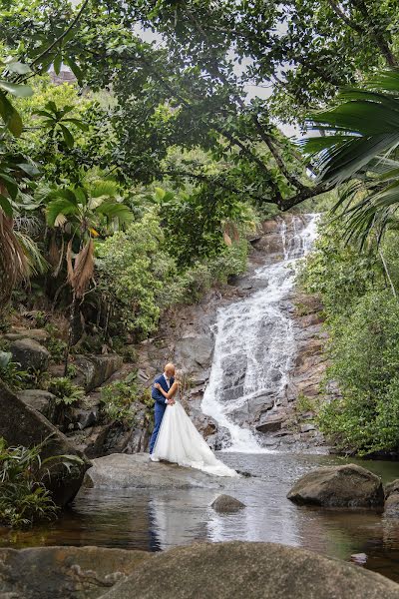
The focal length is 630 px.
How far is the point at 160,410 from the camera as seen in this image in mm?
12758

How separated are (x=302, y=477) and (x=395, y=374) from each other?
6.47 m

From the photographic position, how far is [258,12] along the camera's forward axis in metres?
8.92

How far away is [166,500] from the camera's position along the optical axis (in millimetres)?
9211

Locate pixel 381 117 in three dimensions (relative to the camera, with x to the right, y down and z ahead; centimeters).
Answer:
(157, -157, 541)

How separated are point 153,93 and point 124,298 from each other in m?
14.4

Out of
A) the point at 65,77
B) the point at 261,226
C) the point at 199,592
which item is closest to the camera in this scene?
the point at 199,592

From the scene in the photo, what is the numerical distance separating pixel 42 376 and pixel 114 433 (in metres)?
2.63

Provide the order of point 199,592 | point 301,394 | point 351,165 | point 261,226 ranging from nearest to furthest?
point 199,592
point 351,165
point 301,394
point 261,226

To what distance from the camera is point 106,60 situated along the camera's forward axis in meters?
8.80

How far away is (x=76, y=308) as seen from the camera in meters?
22.9

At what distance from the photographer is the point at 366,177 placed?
6.86m

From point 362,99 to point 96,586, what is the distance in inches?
170

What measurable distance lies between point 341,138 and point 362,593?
168 inches

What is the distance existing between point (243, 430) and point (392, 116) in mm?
17661

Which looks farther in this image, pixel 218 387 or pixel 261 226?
pixel 261 226

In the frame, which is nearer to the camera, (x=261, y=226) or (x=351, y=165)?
(x=351, y=165)

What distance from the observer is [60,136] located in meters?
8.16

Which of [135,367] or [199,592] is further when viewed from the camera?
[135,367]

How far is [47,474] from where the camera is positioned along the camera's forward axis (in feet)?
23.9

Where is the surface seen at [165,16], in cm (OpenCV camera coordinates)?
(-46, -381, 848)

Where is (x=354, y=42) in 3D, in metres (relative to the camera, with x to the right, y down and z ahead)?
(2.22, -3.68, 9.01)

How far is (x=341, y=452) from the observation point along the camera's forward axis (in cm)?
1925
